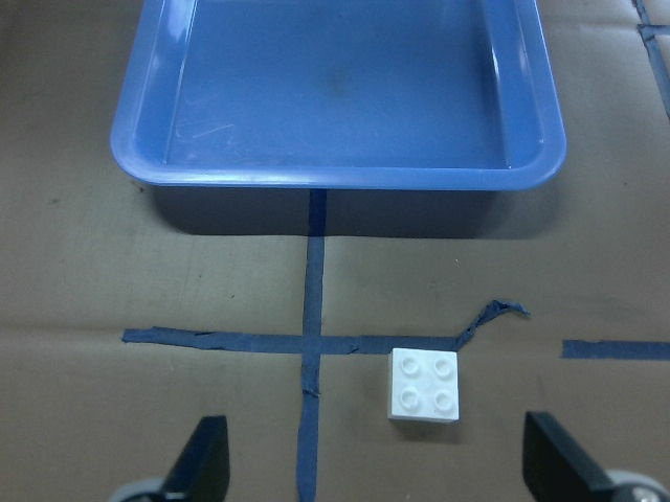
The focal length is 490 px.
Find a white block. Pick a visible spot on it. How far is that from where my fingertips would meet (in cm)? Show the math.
Where the fingertips would meet: at (373, 427), depth ~ 16.0 cm
White block: at (424, 375), depth ~ 23.6 cm
Ahead = object depth - fingertip depth = 23.6 - 16.0 = 7.6 cm
Right of the fingertips ~ 3.0 cm
Down from the fingertips ~ 0.2 cm
Distance = sqrt(ahead**2 + right**2 + down**2) = sqrt(7.6**2 + 3.0**2 + 0.2**2) = 8.2 cm
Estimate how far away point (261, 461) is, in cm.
23.7
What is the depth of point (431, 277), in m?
0.28
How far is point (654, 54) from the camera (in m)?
0.35
